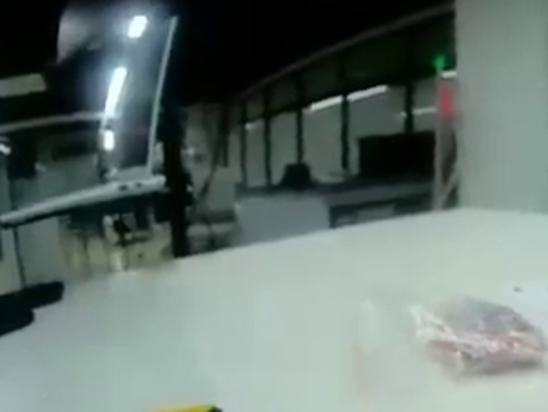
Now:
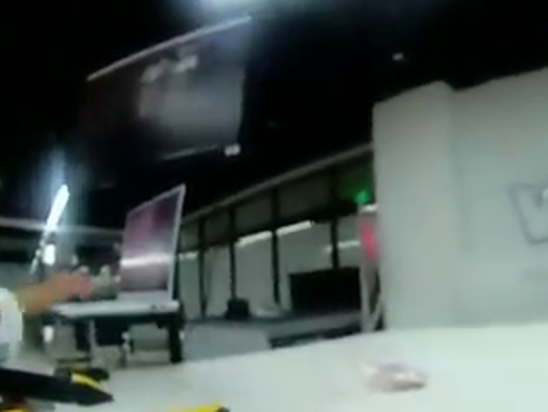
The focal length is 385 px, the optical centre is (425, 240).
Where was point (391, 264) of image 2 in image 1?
[469, 134]
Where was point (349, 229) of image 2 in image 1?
[426, 94]
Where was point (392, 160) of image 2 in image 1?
[476, 21]
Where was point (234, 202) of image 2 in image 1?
[301, 68]
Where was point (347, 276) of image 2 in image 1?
[422, 141]
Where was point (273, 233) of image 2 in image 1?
[343, 98]
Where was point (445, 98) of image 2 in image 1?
out of view
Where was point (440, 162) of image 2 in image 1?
[531, 25]
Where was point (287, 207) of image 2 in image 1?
[359, 72]
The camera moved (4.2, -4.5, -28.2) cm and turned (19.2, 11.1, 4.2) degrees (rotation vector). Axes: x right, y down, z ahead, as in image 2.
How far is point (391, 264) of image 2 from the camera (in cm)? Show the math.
Match in image 1: (469, 134)
Lens distortion: small
Without the rotation = (469, 134) rotated by (-19.2, -11.1, -4.2) degrees = (390, 266)
Parallax in y = 266 − 264 = 2 px, too small to triangulate
Estimated depth ≈ 303.0 cm
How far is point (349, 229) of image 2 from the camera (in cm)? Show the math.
Match in image 1: (426, 94)
Lens distortion: too large to triangulate
Estimated depth ≈ 398.4 cm
